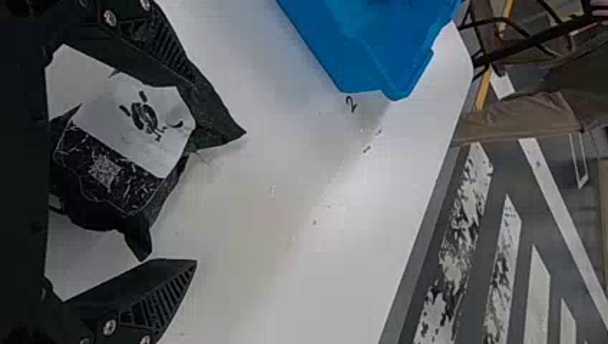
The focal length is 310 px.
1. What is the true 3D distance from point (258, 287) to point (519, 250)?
The distance is about 3.312 m.
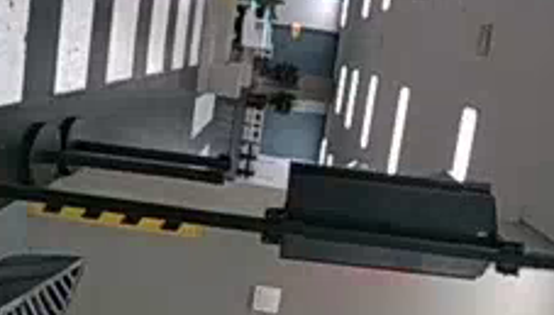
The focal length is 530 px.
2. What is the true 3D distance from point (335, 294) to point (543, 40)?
The distance is about 2.170 m.
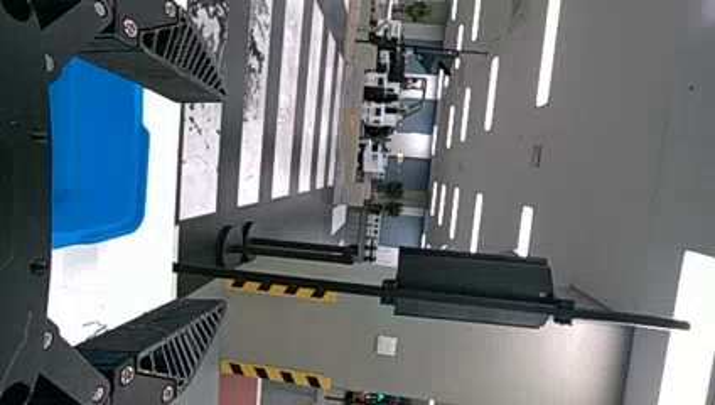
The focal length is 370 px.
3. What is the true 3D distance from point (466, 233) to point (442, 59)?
The distance is about 3.382 m.
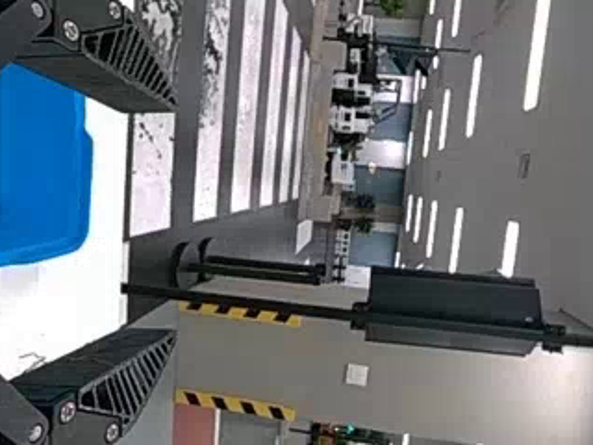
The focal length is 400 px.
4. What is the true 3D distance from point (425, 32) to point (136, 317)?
The distance is about 12.018 m.
